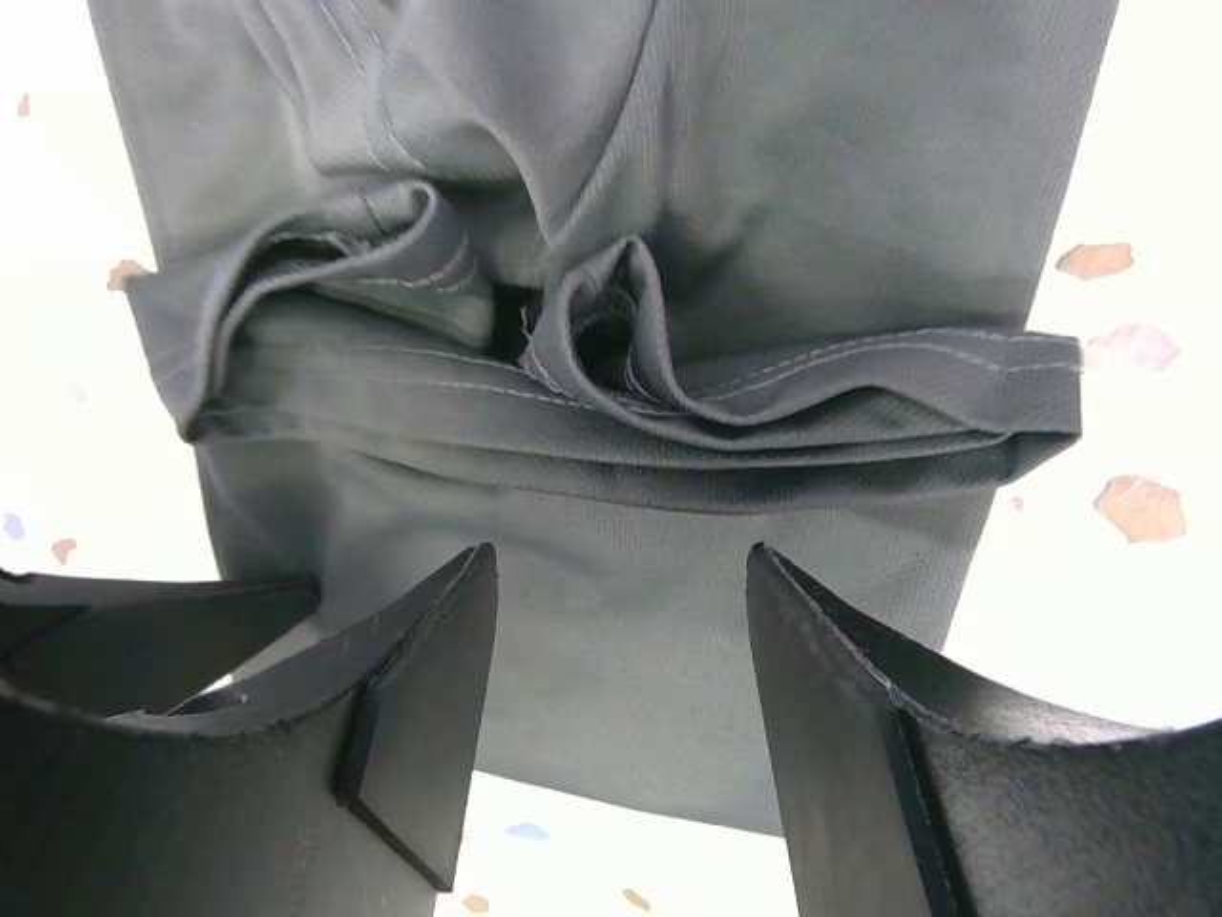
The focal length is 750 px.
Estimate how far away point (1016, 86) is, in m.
0.14
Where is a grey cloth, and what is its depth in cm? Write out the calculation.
Location: (749, 230)
Endpoints: (174, 415), (1077, 415)
Size in the image = 1077 - 174 = 903 px
Actual size ≈ 19.2 cm
Distance from the camera = focal length * actual size / size in the image = 750 * 19.2 / 903 = 15.9 cm
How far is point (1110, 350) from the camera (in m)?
0.15
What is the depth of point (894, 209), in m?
0.15
